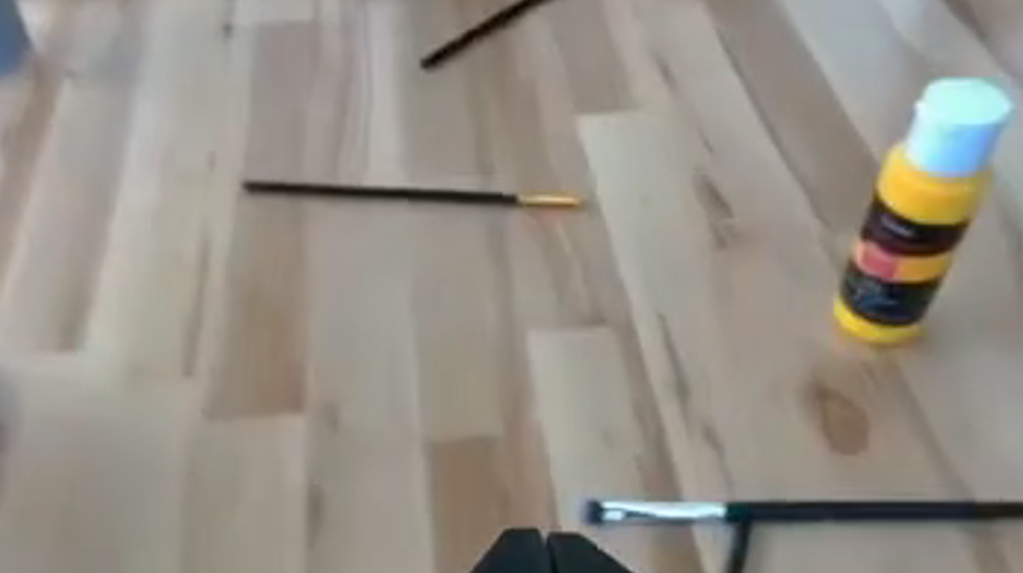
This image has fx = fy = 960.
Say the depth of the yellow bottle. I need it in cm. Use a full sentence.
From the viewpoint of this photo, the yellow bottle is 32.5 cm away.
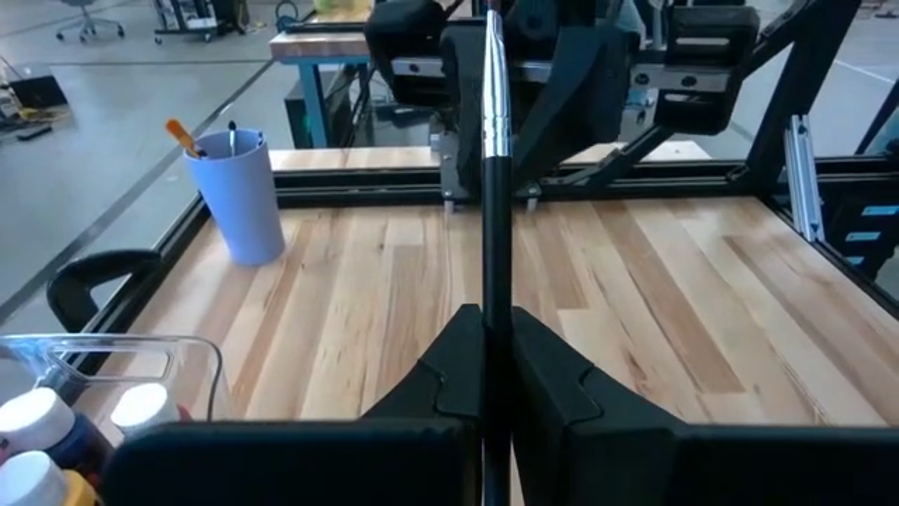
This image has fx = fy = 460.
Say the depth of the cup. I need it in cm. Use a full sentence.
From the viewpoint of this photo, the cup is 45.3 cm away.
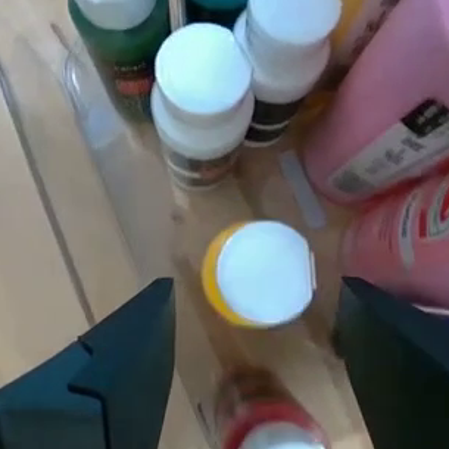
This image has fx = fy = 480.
Say the depth of the white cap. I need it in cm. Use a full sentence.
From the viewpoint of this photo, the white cap is 12.3 cm away.
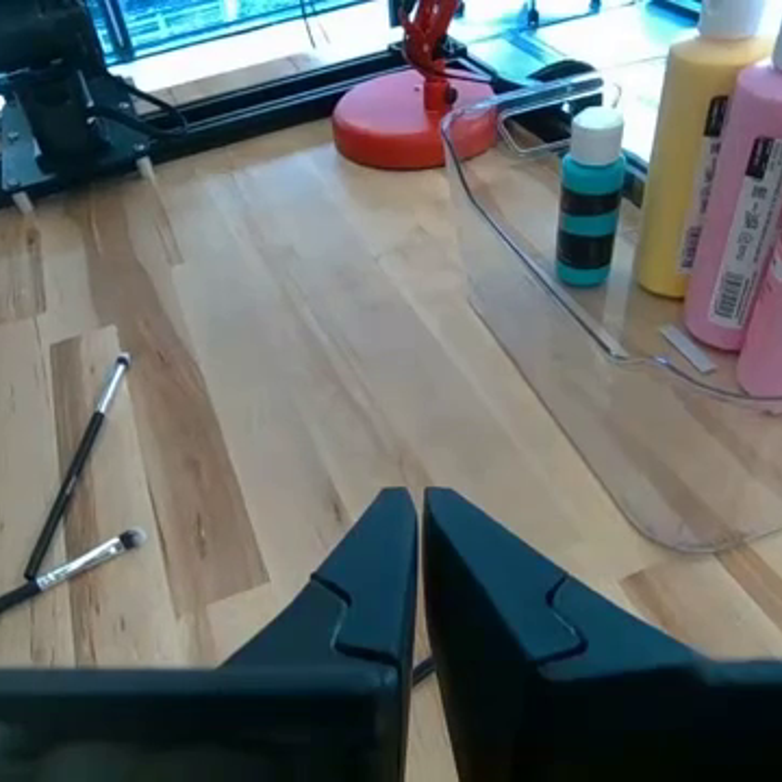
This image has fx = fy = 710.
Say the depth of the small teal bottle. I need it in cm. Use a full sentence.
From the viewpoint of this photo, the small teal bottle is 38.8 cm away.
